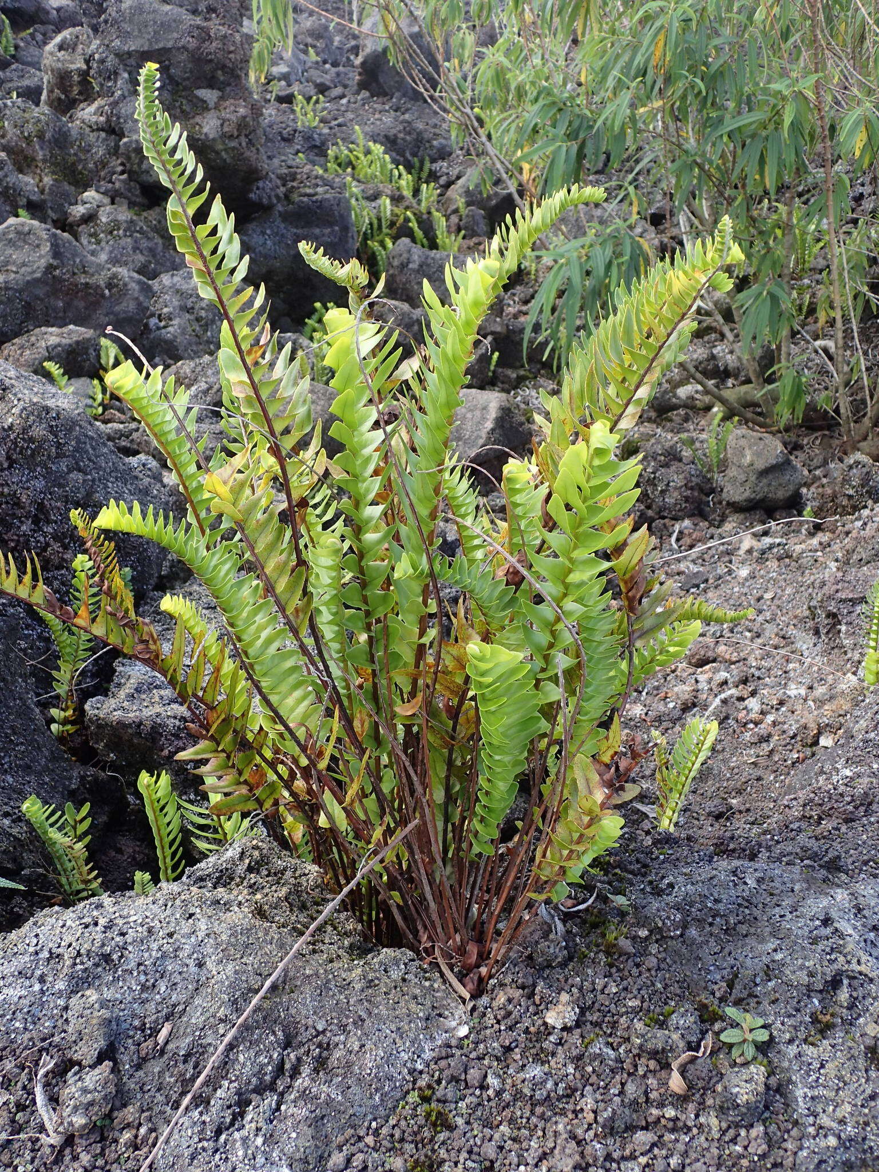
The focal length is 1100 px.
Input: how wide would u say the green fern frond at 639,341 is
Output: 0.05 m
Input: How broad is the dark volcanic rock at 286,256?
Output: 0.26 m
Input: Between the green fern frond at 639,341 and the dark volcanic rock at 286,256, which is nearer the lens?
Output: the green fern frond
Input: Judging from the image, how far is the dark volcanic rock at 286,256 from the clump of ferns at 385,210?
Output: 0.40 m
